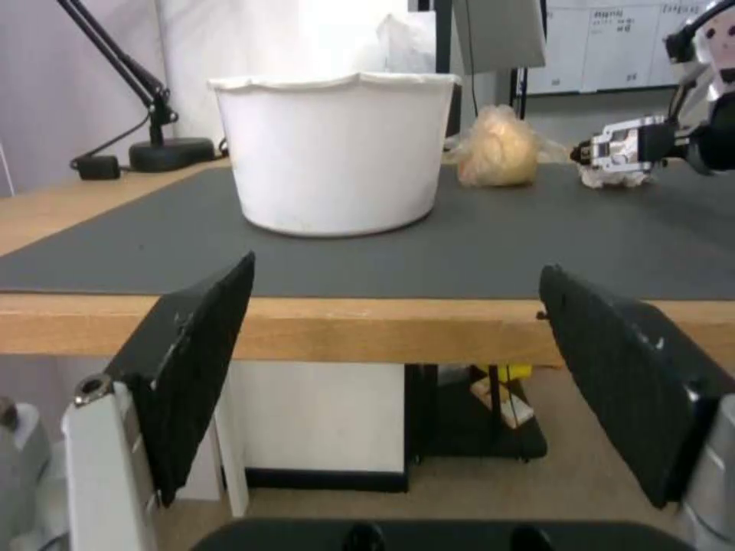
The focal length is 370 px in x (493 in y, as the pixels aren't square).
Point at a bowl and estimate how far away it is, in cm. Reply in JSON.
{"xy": [333, 152], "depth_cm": 27.8}
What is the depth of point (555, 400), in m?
1.402
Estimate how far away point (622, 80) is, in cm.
261.8
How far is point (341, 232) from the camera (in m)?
0.305
